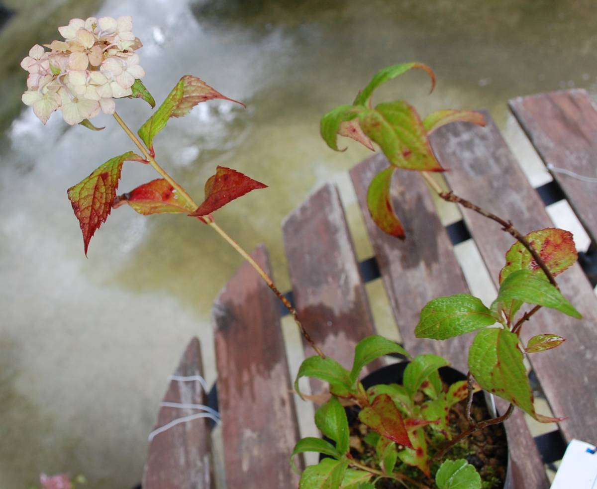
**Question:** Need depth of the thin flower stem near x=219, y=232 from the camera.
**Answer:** 0.686 meters

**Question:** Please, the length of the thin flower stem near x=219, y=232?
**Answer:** 0.267 meters

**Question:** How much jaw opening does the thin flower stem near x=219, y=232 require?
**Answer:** 0.005 meters

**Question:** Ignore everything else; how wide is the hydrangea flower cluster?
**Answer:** 0.093 meters

